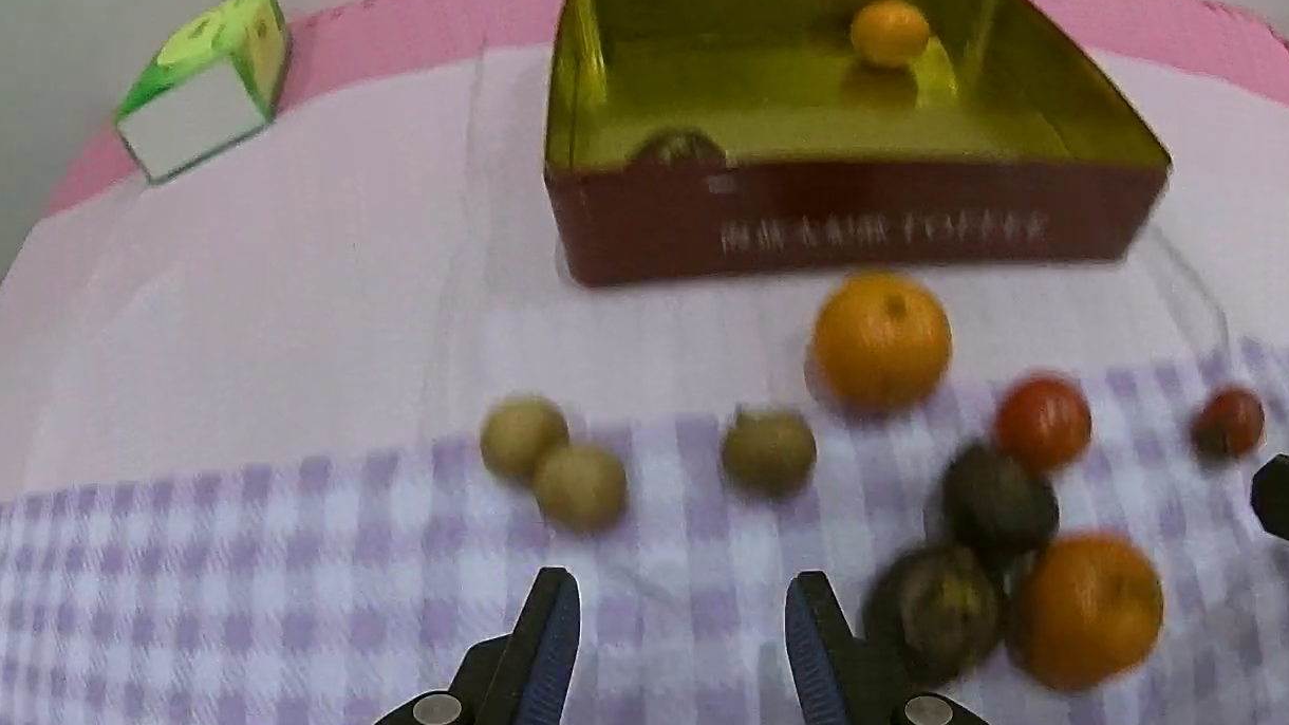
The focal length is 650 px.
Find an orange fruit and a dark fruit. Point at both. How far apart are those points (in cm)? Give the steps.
Orange fruit: at (883, 334), depth ~ 17.1 cm
Dark fruit: at (1230, 424), depth ~ 16.1 cm
Gap in the image plane ~ 13.2 cm
Depth gap = 17.1 - 16.1 = 1.0 cm
Straight-line distance = sqrt(gap in the image plane**2 + depth gap**2) = sqrt(13.2**2 + 1.0**2) = 13.2 cm
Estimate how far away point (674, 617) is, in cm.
16.6
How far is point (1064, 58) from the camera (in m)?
0.234
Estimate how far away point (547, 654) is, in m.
0.097
